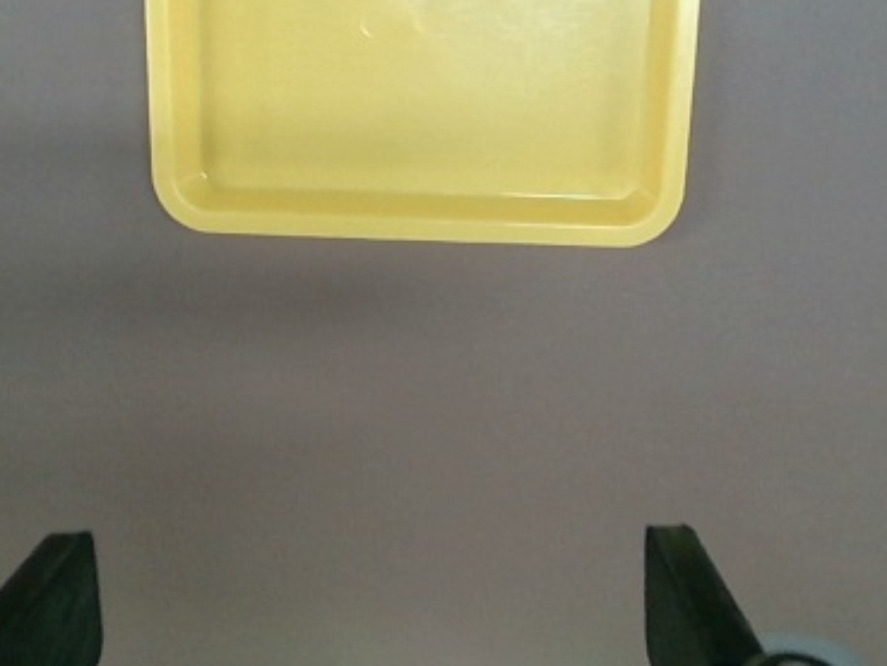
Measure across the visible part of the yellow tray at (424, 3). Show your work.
Actual size ≈ 33.0 cm
Opposite edges: (147, 13), (695, 23)
Size in pixels = √((695 - 147)² + (23 - 13)²) = 548 px
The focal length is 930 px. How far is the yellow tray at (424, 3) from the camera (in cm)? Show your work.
Distance = focal length · actual size / size in pixels = 930 · 33.0 / 548 = 56.0 cm
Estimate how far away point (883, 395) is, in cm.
61.8
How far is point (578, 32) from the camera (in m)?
0.580
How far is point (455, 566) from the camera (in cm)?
66.1
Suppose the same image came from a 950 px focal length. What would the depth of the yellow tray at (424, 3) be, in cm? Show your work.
Distance = focal length · actual size / size in pixels = 950 · 33.0 / 548 = 57.2 cm
